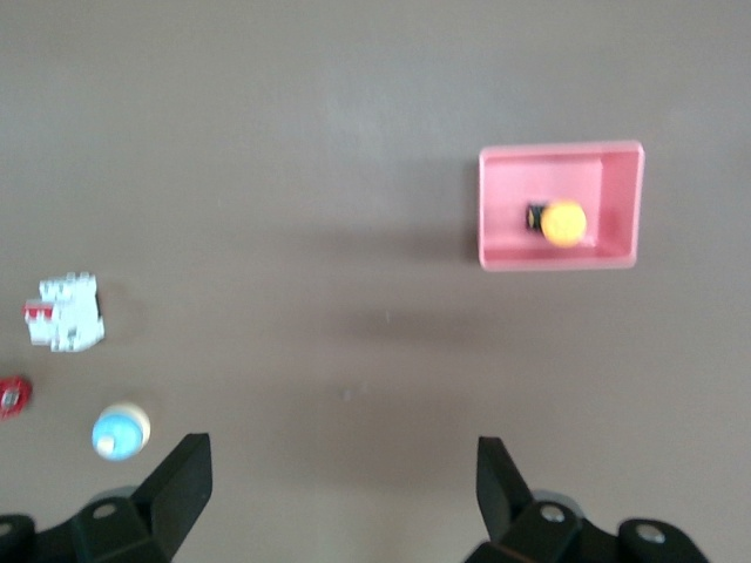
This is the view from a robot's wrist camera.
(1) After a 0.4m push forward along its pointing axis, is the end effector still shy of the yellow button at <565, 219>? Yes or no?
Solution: No.
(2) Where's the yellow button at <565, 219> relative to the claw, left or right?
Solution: Looks like right.
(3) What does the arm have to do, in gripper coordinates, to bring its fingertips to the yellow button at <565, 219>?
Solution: It's 0.178m right, 0.088m up and 0.246m forward in the gripper's frame.
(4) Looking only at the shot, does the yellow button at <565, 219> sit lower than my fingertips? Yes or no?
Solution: No.
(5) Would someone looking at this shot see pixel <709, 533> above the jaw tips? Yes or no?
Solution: No.
